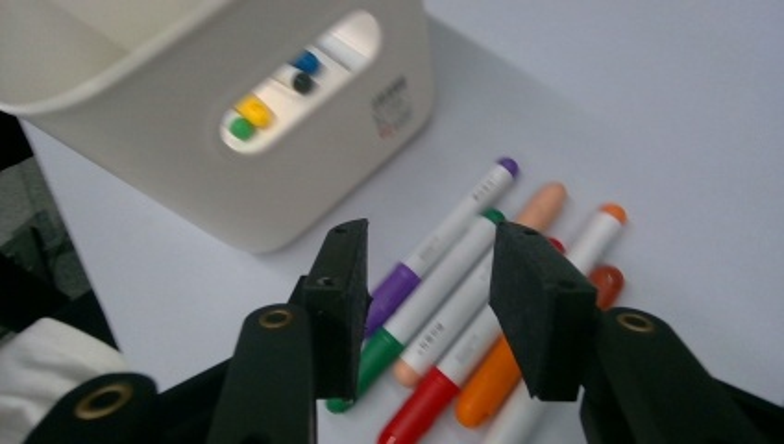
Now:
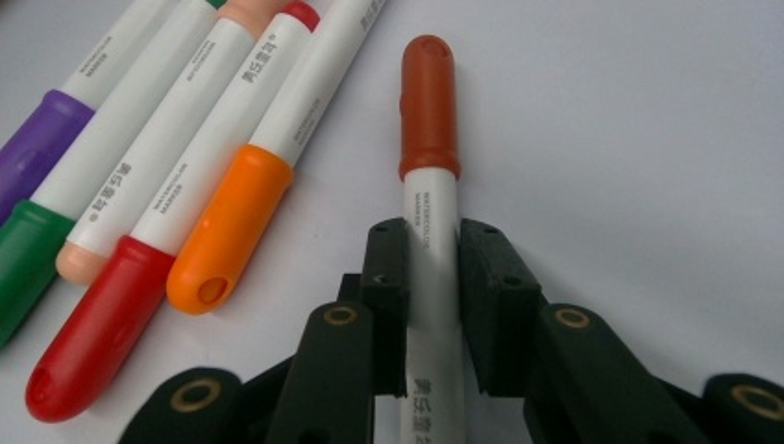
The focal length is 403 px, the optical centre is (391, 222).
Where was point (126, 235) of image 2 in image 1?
[434, 367]
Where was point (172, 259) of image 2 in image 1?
[458, 390]
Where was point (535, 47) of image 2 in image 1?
[714, 305]
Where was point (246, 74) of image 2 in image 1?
hidden
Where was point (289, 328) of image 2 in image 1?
out of view
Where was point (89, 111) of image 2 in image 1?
[417, 279]
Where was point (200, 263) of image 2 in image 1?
[477, 400]
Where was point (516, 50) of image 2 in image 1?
[698, 304]
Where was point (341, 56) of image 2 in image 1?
hidden
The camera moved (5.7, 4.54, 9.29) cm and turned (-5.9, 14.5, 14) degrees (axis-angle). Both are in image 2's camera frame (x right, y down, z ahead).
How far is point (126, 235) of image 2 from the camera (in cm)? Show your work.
In image 1: (434, 367)
Lens distortion: small
With the camera's turn undone = (434, 367) rotated by (5.9, -14.5, -14) degrees = (360, 319)
Shift in x = 360 - 126 = 234 px
Pixels from centre = 360 - 391 = -31 px
Depth = (focal length * move right - pixels from centre * move ahead) / shift = (403 * 5.7 - (-31) * 9.29) / 234 = (2297.1 - (-287.99)) / 234 = 2585.09 / 234 = 11.0 cm
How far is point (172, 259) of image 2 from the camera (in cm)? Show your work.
In image 1: (458, 390)
Lens distortion: small
With the camera's turn undone = (458, 390) rotated by (5.9, -14.5, -14) degrees = (387, 333)
Shift in x = 387 - 172 = 215 px
Pixels from centre = 387 - 391 = -4 px
Depth = (focal length * move right - pixels from centre * move ahead) / shift = (403 * 5.7 - (-4) * 9.29) / 215 = (2297.1 - (-37.16)) / 215 = 2334.26 / 215 = 10.9 cm
